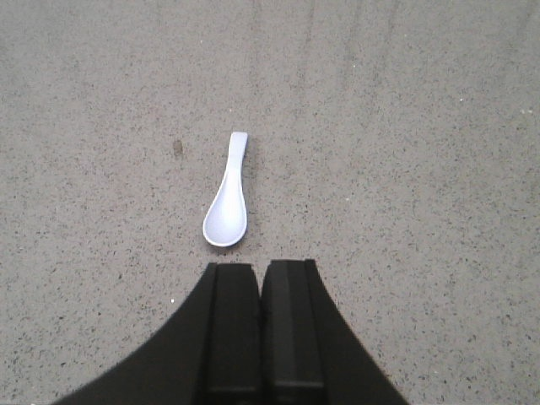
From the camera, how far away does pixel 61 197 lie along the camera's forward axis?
385mm

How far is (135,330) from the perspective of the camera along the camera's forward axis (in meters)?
0.303

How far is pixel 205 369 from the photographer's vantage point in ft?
0.239

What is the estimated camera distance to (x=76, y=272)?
33.4 cm

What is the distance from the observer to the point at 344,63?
52.3cm

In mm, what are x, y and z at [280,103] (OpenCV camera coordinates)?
(22, -91, 474)

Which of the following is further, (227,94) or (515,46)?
(515,46)

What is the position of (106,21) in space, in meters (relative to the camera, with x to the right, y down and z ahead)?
(-0.219, -0.231, 0.598)

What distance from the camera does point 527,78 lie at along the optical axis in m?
0.500

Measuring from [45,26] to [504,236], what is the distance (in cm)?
61.8

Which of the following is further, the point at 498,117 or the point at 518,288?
the point at 498,117

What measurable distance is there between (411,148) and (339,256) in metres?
0.153

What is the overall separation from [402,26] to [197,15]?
0.290 metres

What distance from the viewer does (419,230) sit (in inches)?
14.09

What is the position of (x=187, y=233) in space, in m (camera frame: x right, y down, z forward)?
(-0.063, 0.043, 0.358)

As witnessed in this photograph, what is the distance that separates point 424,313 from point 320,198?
12.8 cm

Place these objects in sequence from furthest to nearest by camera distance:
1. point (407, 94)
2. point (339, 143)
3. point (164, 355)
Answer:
point (407, 94) → point (339, 143) → point (164, 355)

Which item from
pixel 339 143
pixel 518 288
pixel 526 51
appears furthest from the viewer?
pixel 526 51

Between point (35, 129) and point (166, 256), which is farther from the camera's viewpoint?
point (35, 129)

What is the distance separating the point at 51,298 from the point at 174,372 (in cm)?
29.5

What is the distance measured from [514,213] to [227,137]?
27.6cm

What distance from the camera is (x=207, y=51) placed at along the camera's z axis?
1.785ft

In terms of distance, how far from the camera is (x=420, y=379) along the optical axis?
0.922ft
